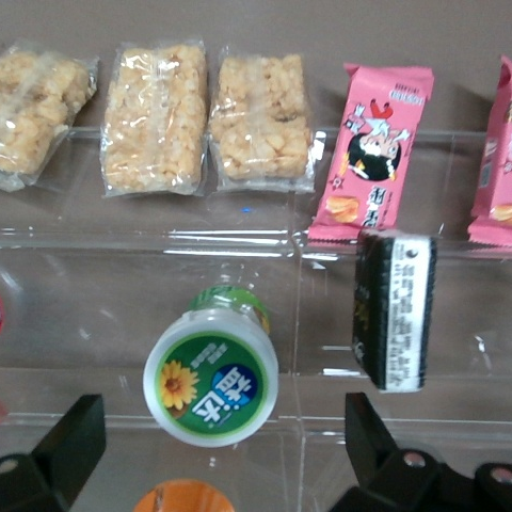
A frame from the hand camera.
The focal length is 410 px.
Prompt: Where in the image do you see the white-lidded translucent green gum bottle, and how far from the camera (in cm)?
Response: <211, 369>, 16.6 cm

